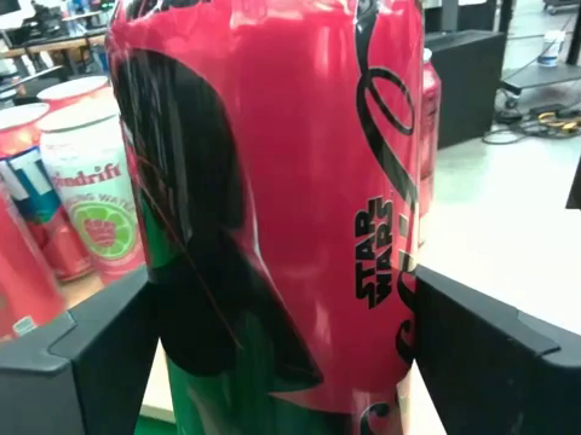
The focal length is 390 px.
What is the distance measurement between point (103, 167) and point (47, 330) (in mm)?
163

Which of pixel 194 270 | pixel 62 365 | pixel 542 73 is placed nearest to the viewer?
pixel 62 365

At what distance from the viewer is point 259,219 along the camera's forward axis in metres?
0.068

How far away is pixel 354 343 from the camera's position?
7.7 cm

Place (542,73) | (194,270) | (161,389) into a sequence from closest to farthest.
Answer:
(194,270)
(161,389)
(542,73)

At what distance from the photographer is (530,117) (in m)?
2.520

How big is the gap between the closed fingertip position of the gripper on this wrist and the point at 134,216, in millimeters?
152

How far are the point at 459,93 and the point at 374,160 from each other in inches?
95.16

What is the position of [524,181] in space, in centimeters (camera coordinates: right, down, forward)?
(111.4, -17.1, 197.5)

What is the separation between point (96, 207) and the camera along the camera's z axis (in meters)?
0.217

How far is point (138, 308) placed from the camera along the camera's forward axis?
0.263 ft

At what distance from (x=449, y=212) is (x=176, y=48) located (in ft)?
0.926

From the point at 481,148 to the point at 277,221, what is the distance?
2531mm

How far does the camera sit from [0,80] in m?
3.374

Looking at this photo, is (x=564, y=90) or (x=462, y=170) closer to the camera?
(x=462, y=170)

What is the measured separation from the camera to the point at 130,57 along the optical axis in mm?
67

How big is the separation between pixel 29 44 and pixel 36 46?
0.107m

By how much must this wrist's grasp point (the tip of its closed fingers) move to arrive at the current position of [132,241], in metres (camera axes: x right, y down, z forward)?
(-0.097, -0.003, 0.124)

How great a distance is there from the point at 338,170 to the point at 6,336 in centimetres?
24.7

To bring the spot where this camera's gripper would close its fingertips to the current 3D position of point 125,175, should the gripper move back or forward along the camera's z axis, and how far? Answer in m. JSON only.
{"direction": "forward", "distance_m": 0.105}

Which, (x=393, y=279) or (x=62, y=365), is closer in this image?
(x=62, y=365)

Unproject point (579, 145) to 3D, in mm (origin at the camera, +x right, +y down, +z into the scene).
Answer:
(1517, -381, 2202)

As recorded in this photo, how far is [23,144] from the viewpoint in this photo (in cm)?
22.6

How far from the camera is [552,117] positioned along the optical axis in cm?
247.9

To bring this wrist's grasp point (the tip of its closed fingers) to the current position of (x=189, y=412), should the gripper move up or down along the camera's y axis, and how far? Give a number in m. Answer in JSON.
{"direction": "down", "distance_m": 0.027}

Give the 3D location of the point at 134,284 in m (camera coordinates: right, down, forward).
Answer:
(-0.035, 0.015, 0.084)
